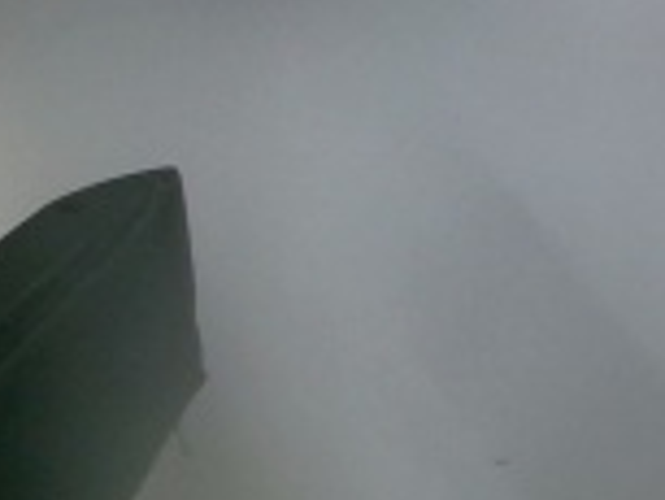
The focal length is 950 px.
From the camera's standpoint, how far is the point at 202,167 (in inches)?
6.36

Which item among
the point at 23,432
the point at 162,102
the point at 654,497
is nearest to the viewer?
the point at 23,432

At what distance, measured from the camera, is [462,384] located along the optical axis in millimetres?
137

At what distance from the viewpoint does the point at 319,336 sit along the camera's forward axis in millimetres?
145

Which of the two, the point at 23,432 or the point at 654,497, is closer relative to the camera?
the point at 23,432

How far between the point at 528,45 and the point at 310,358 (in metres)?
0.061

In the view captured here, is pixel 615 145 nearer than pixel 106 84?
Yes

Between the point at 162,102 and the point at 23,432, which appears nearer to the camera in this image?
the point at 23,432

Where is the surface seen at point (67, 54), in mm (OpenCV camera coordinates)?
(-45, -35, 178)

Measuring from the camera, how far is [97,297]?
81 mm

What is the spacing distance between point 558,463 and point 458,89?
2.43 inches

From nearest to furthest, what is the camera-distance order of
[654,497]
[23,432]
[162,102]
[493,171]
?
[23,432] → [654,497] → [493,171] → [162,102]

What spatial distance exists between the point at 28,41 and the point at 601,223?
0.108m

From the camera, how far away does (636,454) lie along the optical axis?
5.02 inches

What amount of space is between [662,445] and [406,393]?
0.120ft

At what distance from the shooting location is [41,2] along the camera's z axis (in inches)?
7.24

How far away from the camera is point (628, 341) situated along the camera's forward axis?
0.133 m

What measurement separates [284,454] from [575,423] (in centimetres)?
4.1

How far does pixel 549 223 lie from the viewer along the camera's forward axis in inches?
5.59

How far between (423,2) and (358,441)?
0.075m

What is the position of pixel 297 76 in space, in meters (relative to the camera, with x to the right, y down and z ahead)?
(-0.005, -0.030, 0.163)

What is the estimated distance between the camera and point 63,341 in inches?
3.02

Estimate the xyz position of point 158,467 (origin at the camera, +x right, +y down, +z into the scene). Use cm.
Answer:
(-2.3, 3.0, 14.5)
